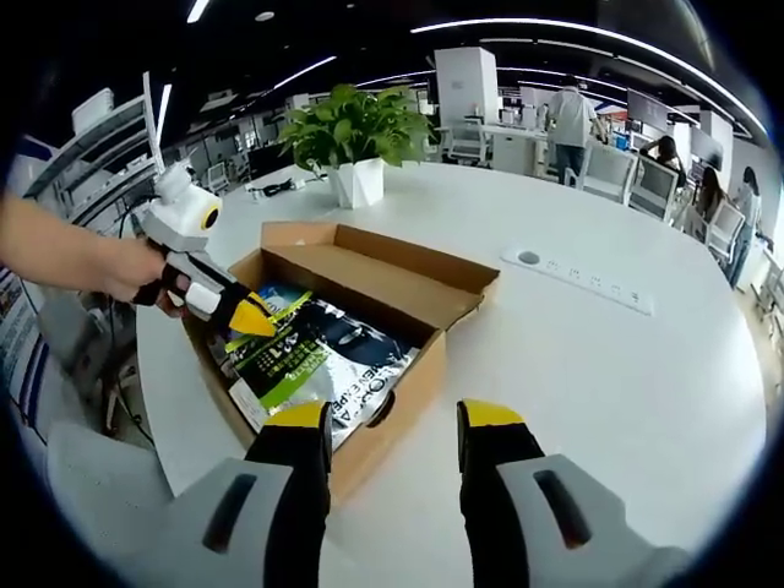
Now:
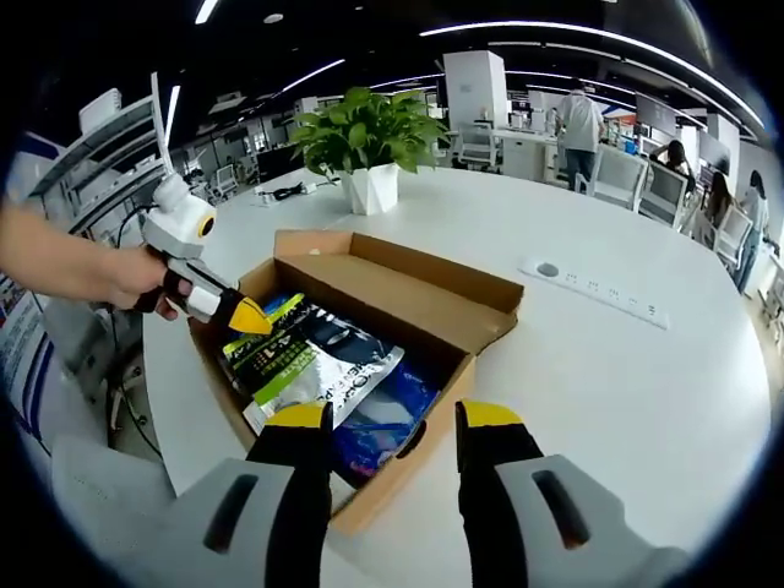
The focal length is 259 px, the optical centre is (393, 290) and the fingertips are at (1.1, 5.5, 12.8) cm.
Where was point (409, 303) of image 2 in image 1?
[391, 289]
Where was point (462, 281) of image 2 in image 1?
[440, 267]
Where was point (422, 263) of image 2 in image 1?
[403, 252]
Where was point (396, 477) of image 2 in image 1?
[370, 449]
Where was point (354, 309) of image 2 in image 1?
[334, 292]
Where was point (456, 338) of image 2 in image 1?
[427, 316]
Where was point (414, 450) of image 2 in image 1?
[385, 420]
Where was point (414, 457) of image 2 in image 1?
[387, 429]
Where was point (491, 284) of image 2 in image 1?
[468, 270]
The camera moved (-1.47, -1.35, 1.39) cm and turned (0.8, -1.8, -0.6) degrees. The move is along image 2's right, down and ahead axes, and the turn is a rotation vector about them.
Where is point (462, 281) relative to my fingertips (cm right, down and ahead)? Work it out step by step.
Match in image 1: (440, 267)
Lens distortion: too large to triangulate
Depth ≈ 33.4 cm
Right of the camera ≈ 9.1 cm
Down from the camera ≈ -1.2 cm
From the fingertips = (right, down, depth) - fingertips = (9.1, -1.2, 33.4) - (1.1, 5.5, 12.8) = (8.0, -6.7, 20.6) cm
Between the fingers? no
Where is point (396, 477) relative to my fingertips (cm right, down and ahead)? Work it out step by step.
Match in image 1: (370, 449)
Lens distortion: too large to triangulate
Depth ≈ 14.0 cm
Right of the camera ≈ 0.2 cm
Down from the camera ≈ 12.5 cm
From the fingertips = (right, down, depth) - fingertips = (0.2, 12.5, 14.0) - (1.1, 5.5, 12.8) = (-0.9, 7.0, 1.2) cm
Between the fingers? no
